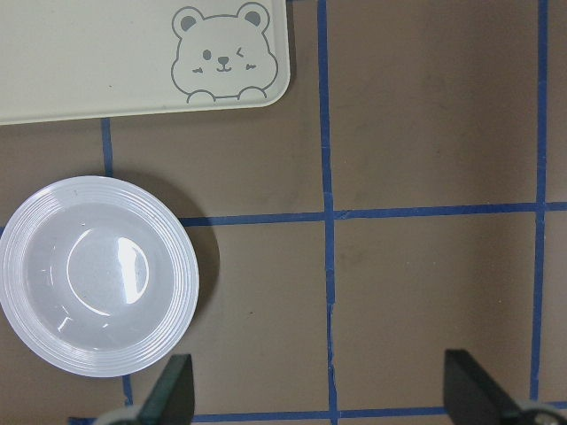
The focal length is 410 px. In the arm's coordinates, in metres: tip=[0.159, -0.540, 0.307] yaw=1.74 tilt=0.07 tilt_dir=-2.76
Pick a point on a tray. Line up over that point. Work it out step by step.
Tray: pixel (106, 52)
Where the gripper would land: (300, 250)
Error right in the image ≈ -0.207 m
Error up in the image ≈ 0.222 m
Image right, in the arm's axes = (cos(yaw), sin(yaw)) = (cos(1.74), sin(1.74)) = (-0.168, 0.986)
Image up, in the arm's axes = (-sin(yaw), cos(yaw)) = (-0.986, -0.168)
Move = error right * image right + error up * image up = -0.207 * (-0.168, 0.986) + 0.222 * (-0.986, -0.168) = (-0.184, -0.241) m
Goal = tip + move = (0.159, -0.540) + (-0.184, -0.241) = (-0.025, -0.781) m
Distance to move = sqrt((-0.184)^2 + (-0.241)^2) = 0.303 m
Lined up to begin with (within 0.02 m)? 0.303 >= 0.02, so no
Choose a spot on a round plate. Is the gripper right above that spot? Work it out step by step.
Round plate: pixel (181, 292)
Where the gripper would land: (300, 250)
Error right in the image ≈ -0.133 m
Error up in the image ≈ -0.040 m
Image right, in the arm's axes = (cos(yaw), sin(yaw)) = (cos(1.74), sin(1.74)) = (-0.168, 0.986)
Image up, in the arm's axes = (-sin(yaw), cos(yaw)) = (-0.986, -0.168)
Move = error right * image right + error up * image up = -0.133 * (-0.168, 0.986) + (-0.040) * (-0.986, -0.168) = (0.062, -0.124) m
Goal = tip + move = (0.159, -0.540) + (0.062, -0.124) = (0.221, -0.664) m
Distance to move = sqrt(0.062^2 + (-0.124)^2) = 0.139 m
Lined up (within 0.02 m)? 0.139 >= 0.02, so no
